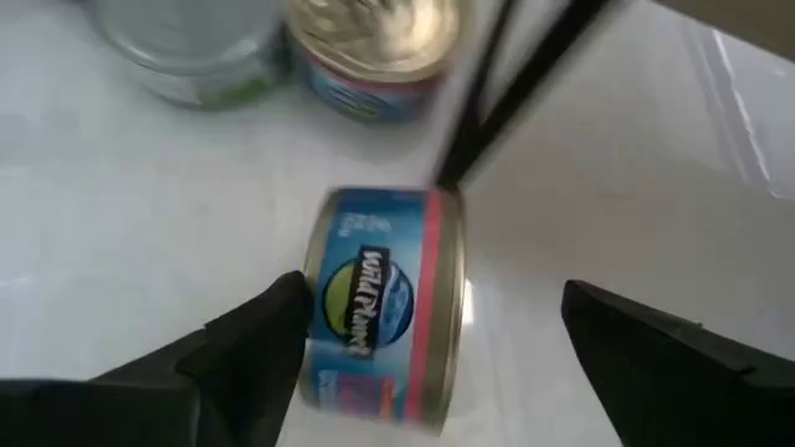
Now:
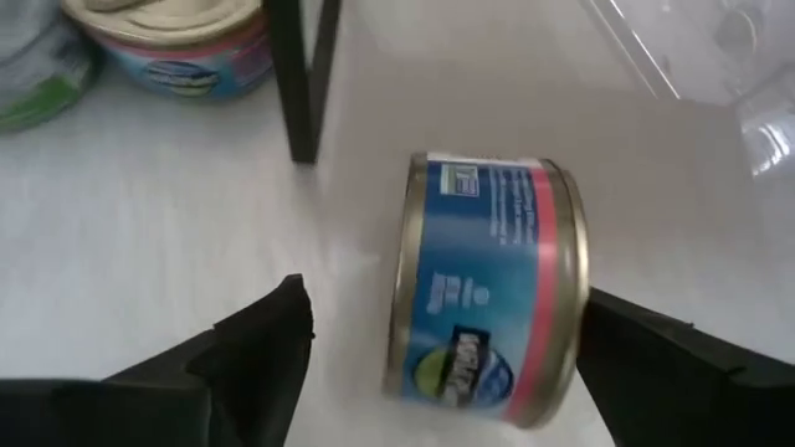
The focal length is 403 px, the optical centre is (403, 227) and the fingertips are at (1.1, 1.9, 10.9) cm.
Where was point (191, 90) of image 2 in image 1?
[364, 113]
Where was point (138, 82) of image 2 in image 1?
[316, 91]
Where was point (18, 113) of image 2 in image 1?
[222, 97]
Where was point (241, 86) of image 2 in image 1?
[406, 118]
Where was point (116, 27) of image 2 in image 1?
[323, 53]
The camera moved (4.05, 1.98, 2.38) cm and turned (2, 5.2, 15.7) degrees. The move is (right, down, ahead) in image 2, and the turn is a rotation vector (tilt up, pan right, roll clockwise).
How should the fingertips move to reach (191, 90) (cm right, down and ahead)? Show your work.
Match in image 1: (364, 113)
Lens distortion: small
With the camera's turn undone = (364, 113) rotated by (-2, -5.2, -15.7) degrees = (300, 146)
Parallax in x = 300 − 191 = 109 px
Pixels from centre = 300 − 403 = -103 px
Depth = (focal length × move right − pixels from centre × move ahead) / parallax = (403 × 4.05 − (-103) × 2.38) / 109 = (1632.15 − (-245.14)) / 109 = 1877.29 / 109 = 17.2 cm
Right of the camera ≈ -9.2 cm
Down from the camera ≈ -5.9 cm
Offset = (right, down, depth) − fingertips = (-9.2, -5.9, 17.2) − (1.1, 1.9, 10.9) = (-10.3, -7.8, 6.3) cm
If I closed now, would that point be between the fingertips? no
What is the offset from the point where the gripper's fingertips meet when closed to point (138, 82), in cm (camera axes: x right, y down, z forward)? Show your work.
Match in image 1: (316, 91)
Lens distortion: small
With the camera's turn undone = (316, 91) rotated by (-2, -5.2, -15.7) degrees = (246, 137)
Parallax in x = 246 − 138 = 108 px
Pixels from centre = 246 − 403 = -157 px
Depth = (focal length × move right − pixels from centre × move ahead) / parallax = (403 × 4.05 − (-157) × 2.38) / 108 = (1632.15 − (-373.66)) / 108 = 2005.81 / 108 = 18.6 cm
Right of the camera ≈ -12.5 cm
Down from the camera ≈ -6.7 cm
Offset = (right, down, depth) − fingertips = (-12.5, -6.7, 18.6) − (1.1, 1.9, 10.9) = (-13.6, -8.6, 7.7) cm
If I closed now, would that point be between the fingertips? no
